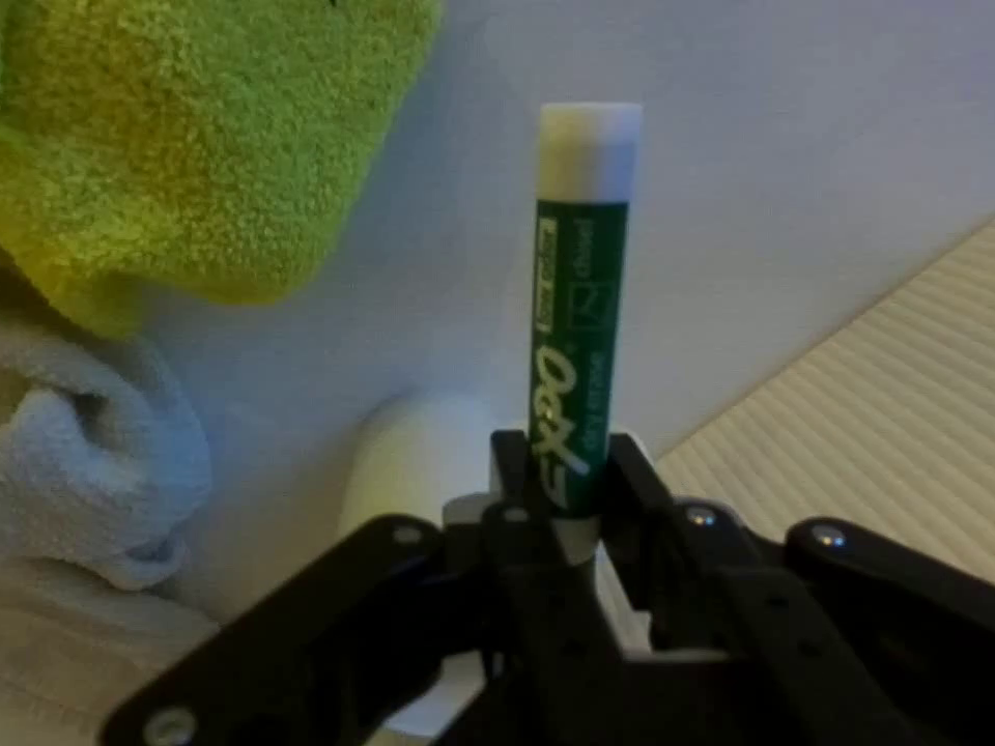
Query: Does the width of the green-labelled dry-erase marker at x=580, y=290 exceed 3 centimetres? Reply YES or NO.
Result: NO
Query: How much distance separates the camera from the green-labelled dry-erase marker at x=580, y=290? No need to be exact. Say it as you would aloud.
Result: Fourteen centimetres
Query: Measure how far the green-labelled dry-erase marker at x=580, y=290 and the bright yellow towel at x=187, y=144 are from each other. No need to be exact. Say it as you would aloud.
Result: Eleven centimetres
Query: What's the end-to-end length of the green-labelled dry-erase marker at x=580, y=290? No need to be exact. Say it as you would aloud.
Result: Eight centimetres
